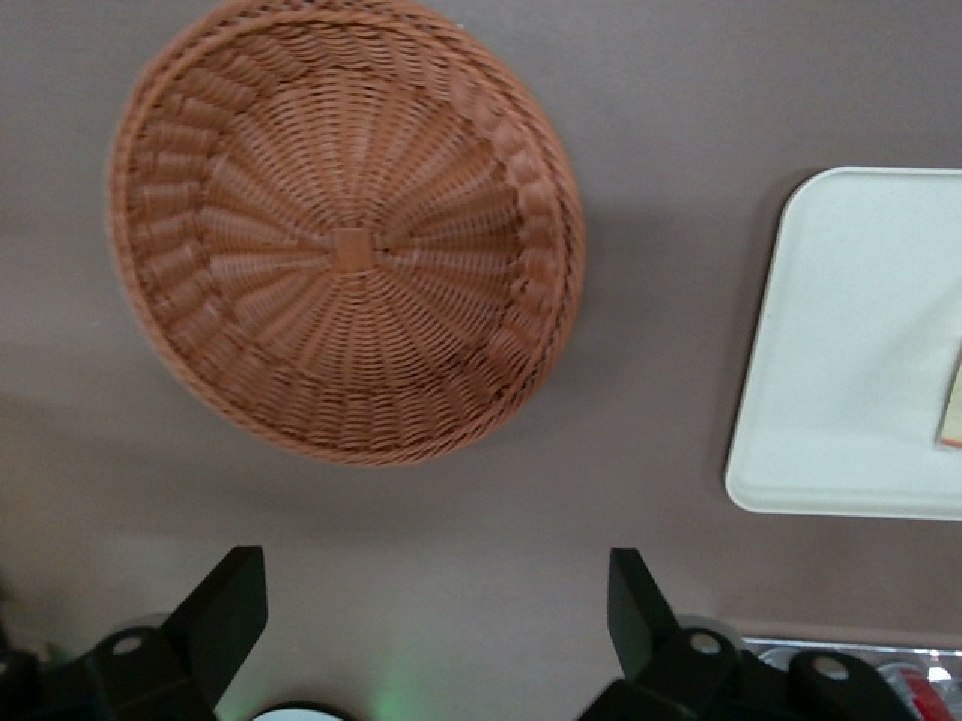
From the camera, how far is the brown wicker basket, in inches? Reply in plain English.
Roughly 15.4 inches from the viewpoint.
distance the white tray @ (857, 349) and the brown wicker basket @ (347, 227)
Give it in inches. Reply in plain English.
Close to 14.6 inches.
